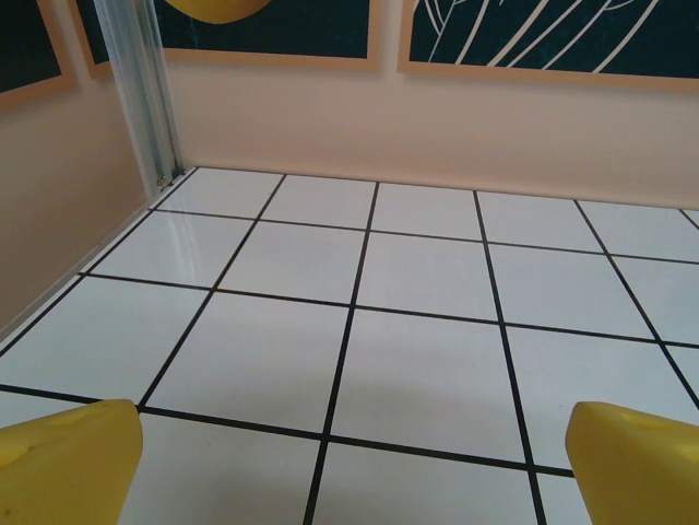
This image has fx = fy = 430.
Going straight from the surface at (560, 314) to the surface at (524, 319) covers 3 cm.
Checking the surface at (320, 307) against the surface at (319, 149), the one with less depth is the surface at (320, 307).
The 3D distance between the surface at (637, 451) and the surface at (320, 307) comes to 23 cm.
The image puts the surface at (504, 408) at a depth of 23 cm.
The vector from the surface at (696, 291) to the surface at (504, 408) has a length of 20 cm.
